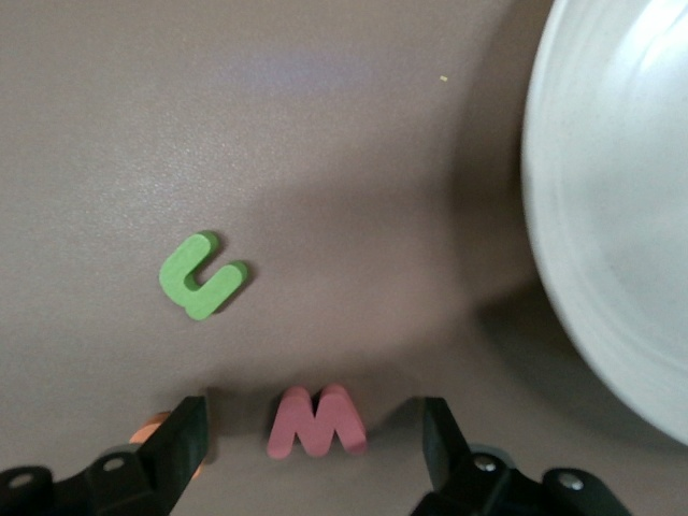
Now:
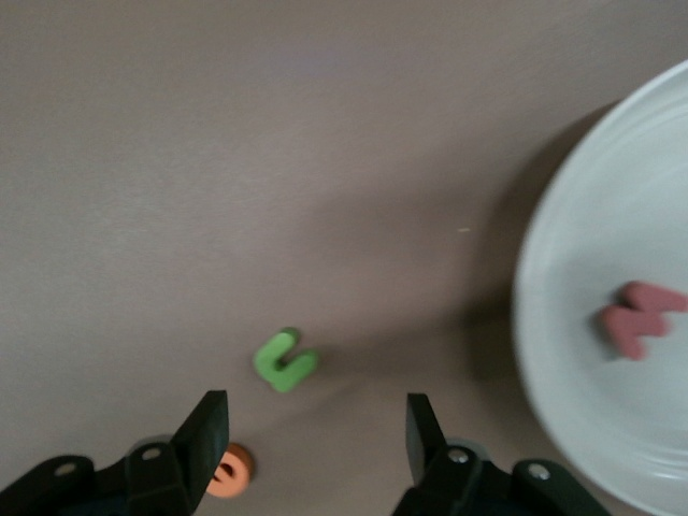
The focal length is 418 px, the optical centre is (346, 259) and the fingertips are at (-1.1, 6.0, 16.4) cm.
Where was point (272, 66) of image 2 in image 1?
out of view
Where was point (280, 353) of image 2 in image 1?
[194, 265]
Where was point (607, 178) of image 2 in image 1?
out of view
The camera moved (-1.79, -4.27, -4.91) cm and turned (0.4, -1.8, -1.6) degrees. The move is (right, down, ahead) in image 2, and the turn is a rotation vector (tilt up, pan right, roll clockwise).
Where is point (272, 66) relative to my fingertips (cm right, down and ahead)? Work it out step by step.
Same point in image 1: out of view, so can't triangulate
Depth by eye ≈ 18.1 cm
Right of the camera = (x − centre x) × depth ÷ focal length = (272 − 346) × 18.1 ÷ 418 = -3.2 cm
Down from the camera = (y − centre y) × depth ÷ focal length = (66 − 259) × 18.1 ÷ 418 = -8.4 cm
From the fingertips = (right, down, depth) − fingertips = (-3.2, -8.4, 18.1) − (-1.1, 6.0, 16.4) = (-2.1, -14.4, 1.7) cm
Between the fingers? no
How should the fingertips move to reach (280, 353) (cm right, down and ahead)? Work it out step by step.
Same point in image 1: (194, 265)
Lens distortion: small
Without the rotation = (194, 265) rotated by (-0.4, 1.8, 1.6) degrees = (209, 264)
Shift in y = 264 − 353 = -89 px
Pixels from centre = 264 − 259 = 5 px
Depth = (focal length × move down − pixels from centre × move ahead) ÷ shift = (418 × (-4.27) − 5 × (-4.91)) ÷ (-89) = (-1784.86 − (-24.55)) ÷ (-89) = -1760.31 ÷ (-89) = 19.8 cm
Right of the camera = (x − centre x) × depth ÷ focal length = (280 − 346) × 19.8 ÷ 418 = -3.1 cm
Down from the camera = (y − centre y) × depth ÷ focal length = (353 − 259) × 19.8 ÷ 418 = 4.5 cm
From the fingertips = (right, down, depth) − fingertips = (-3.1, 4.5, 19.8) − (-1.1, 6.0, 16.4) = (-2.0, -1.5, 3.4) cm
Between the fingers? no
